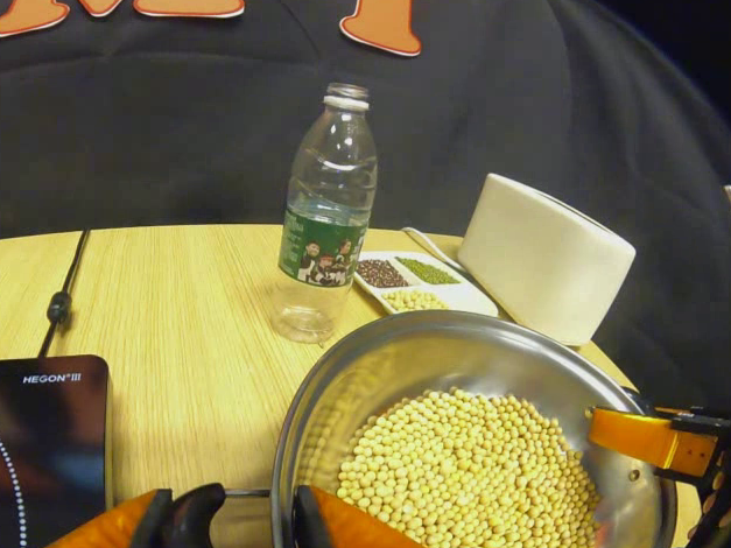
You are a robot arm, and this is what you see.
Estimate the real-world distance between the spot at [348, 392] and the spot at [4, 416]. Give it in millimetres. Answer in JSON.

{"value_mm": 174}

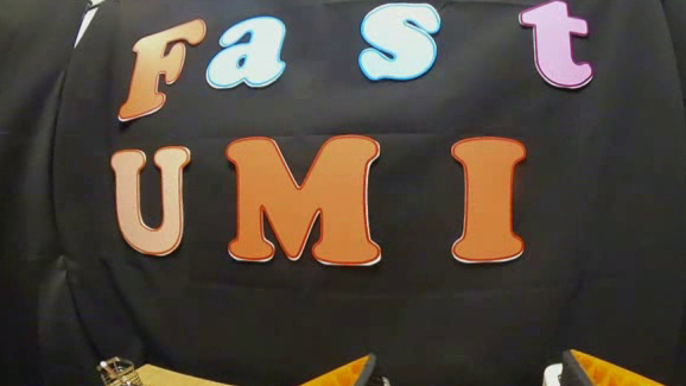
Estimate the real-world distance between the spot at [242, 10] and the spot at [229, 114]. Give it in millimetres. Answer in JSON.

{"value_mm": 357}

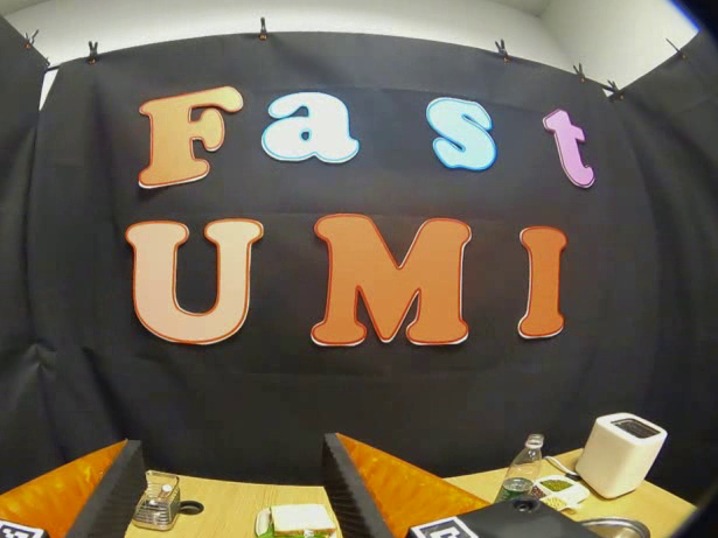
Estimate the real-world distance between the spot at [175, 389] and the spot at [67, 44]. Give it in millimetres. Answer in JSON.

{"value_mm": 1408}

